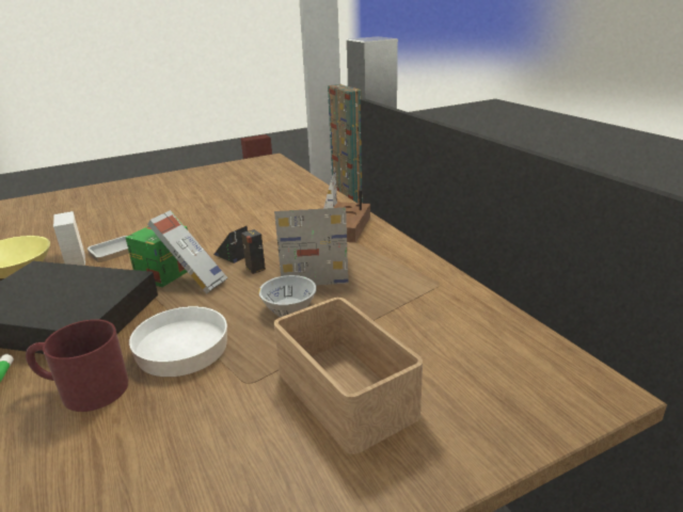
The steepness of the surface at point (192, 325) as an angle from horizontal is 1°.
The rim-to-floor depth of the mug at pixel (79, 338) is 79mm.
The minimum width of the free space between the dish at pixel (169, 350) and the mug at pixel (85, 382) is 16mm.
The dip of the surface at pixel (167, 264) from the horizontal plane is 90°.
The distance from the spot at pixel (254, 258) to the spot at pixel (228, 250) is 72mm.
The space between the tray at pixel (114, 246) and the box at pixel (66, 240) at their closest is 8mm.
